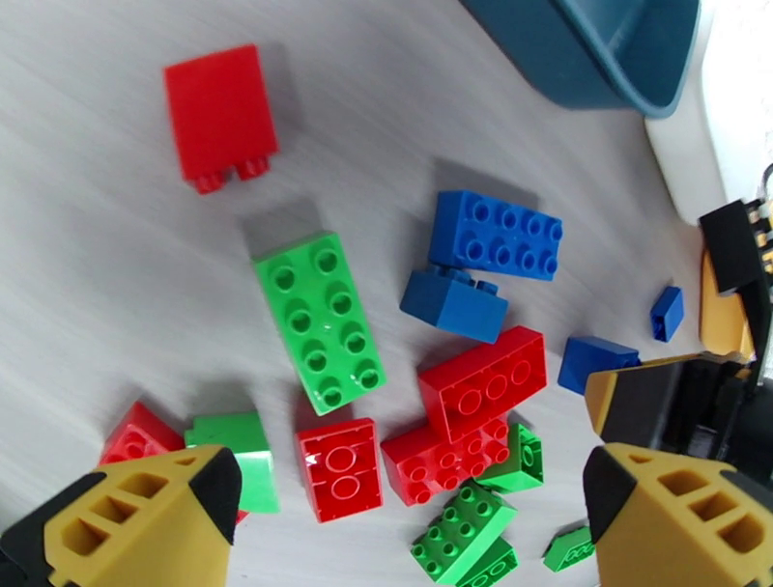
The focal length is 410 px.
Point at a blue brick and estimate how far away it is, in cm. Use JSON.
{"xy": [484, 233], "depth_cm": 17.1}
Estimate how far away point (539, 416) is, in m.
0.239
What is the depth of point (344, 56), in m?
0.149
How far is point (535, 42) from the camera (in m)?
0.152
